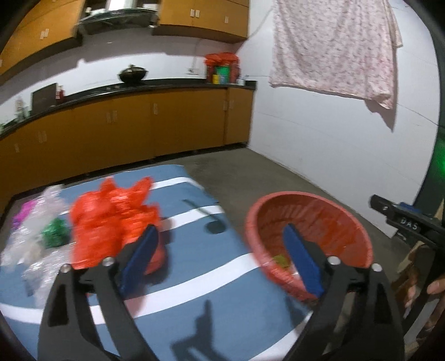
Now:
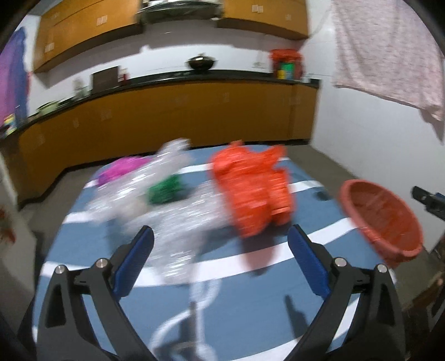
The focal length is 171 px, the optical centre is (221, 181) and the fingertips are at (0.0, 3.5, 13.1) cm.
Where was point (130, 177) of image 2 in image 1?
[23, 224]
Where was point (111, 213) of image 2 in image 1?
[15, 260]
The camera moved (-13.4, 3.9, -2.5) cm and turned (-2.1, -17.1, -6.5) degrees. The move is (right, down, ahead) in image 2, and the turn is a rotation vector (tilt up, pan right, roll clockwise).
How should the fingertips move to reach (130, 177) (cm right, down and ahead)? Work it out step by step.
Match in image 1: (23, 224)
Lens distortion: too large to triangulate
Estimated depth ≈ 24.4 cm
Right of the camera ≈ -14.6 cm
Down from the camera ≈ -0.7 cm
Offset = (right, down, depth) − fingertips = (-14.6, -0.7, 24.4) − (0.0, 3.5, 13.1) = (-14.6, -4.2, 11.3) cm
Between the fingers? no
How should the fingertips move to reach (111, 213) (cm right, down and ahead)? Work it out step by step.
Match in image 1: (15, 260)
Lens distortion: too large to triangulate
Estimated depth ≈ 19.7 cm
Right of the camera ≈ -15.2 cm
Down from the camera ≈ 4.5 cm
Offset = (right, down, depth) − fingertips = (-15.2, 4.5, 19.7) − (0.0, 3.5, 13.1) = (-15.2, 1.0, 6.6) cm
Between the fingers? no
